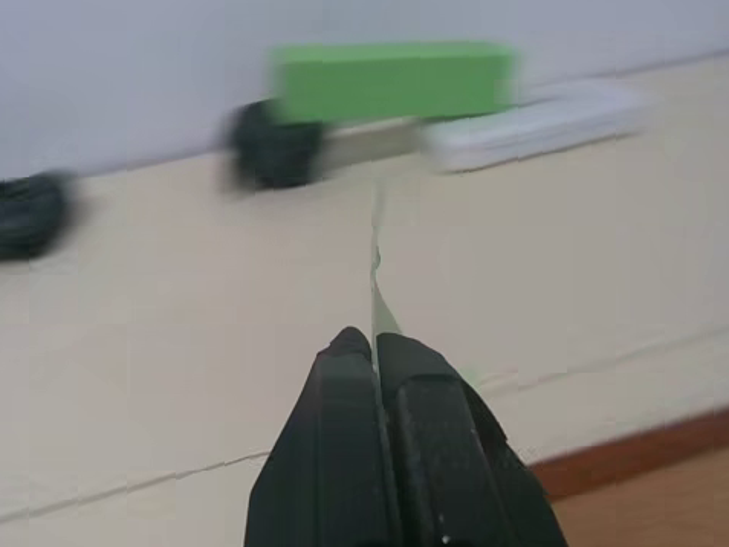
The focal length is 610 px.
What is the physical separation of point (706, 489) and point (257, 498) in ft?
0.76

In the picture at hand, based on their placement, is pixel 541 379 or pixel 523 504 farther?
pixel 541 379

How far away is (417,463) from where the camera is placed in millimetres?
63

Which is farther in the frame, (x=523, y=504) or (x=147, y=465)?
(x=147, y=465)

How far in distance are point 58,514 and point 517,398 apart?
0.22 meters

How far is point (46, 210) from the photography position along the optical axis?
1.467 ft

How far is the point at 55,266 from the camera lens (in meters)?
0.43

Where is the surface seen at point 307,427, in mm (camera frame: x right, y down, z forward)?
(-7, 18, 68)

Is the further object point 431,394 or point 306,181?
point 306,181

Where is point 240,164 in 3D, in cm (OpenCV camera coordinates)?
(-10.0, -8.8, 48.2)

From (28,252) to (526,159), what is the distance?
411 millimetres

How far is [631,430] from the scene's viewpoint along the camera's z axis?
27.3 cm

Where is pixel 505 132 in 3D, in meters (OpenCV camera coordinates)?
(0.115, -0.116, 0.510)

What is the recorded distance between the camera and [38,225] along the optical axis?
431 millimetres

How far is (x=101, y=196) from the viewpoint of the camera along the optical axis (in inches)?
20.53

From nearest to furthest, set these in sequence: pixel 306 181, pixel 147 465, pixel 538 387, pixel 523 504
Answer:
pixel 523 504 < pixel 147 465 < pixel 538 387 < pixel 306 181

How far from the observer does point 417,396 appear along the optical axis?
7.2 centimetres

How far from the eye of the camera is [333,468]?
0.200 feet

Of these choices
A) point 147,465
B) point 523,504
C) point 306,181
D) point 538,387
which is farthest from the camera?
point 306,181

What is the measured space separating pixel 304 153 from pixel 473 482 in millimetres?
443

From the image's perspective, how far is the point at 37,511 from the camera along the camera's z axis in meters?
0.25
